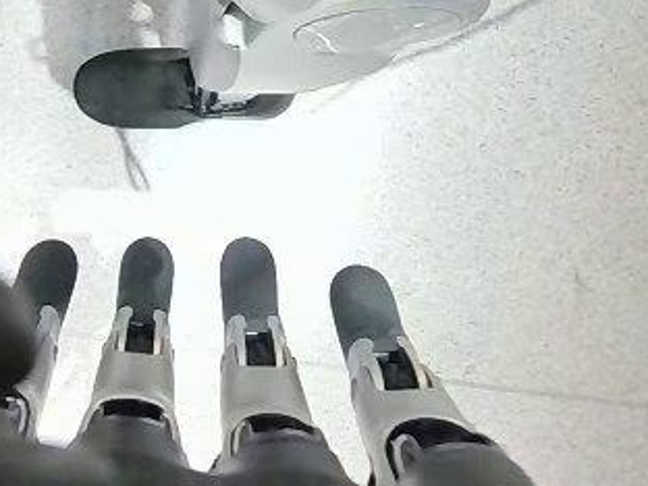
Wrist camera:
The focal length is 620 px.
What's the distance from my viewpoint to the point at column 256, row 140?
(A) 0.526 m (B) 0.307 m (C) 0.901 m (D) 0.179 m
A
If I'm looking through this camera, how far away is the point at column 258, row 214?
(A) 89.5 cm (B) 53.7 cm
B
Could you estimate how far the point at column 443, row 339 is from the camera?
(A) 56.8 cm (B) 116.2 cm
A
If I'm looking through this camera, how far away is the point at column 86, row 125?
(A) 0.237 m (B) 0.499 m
B
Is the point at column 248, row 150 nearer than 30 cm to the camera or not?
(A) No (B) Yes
A
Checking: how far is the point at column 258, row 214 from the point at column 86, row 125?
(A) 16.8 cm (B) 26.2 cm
A
